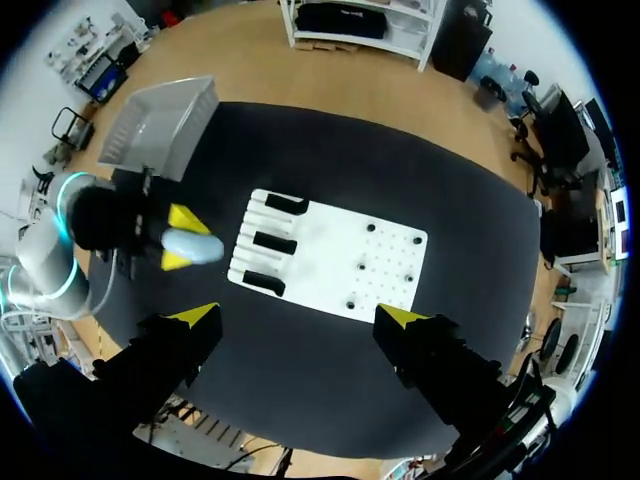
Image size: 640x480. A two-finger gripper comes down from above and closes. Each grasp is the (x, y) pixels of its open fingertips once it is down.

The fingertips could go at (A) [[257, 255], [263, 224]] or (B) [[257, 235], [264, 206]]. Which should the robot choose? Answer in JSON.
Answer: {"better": "A", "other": "finger_hits_object"}

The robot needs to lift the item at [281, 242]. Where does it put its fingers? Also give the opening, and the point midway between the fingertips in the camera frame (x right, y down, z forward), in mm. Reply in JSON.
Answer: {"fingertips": [[274, 257], [282, 231]], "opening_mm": 42, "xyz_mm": [-42, 17, 321]}

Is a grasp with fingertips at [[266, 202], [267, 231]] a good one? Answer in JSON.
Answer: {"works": false, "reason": "finger_hits_object"}

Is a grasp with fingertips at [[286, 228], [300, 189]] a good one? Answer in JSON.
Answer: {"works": true}

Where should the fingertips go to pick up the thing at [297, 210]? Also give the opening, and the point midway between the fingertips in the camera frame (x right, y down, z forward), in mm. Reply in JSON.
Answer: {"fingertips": [[284, 219], [292, 194]], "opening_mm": 41, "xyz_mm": [-27, -41, 323]}

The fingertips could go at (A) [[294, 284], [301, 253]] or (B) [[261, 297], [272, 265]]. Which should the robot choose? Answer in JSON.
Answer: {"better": "B", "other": "finger_hits_object"}

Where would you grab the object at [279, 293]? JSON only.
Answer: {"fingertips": [[263, 294], [270, 268]]}

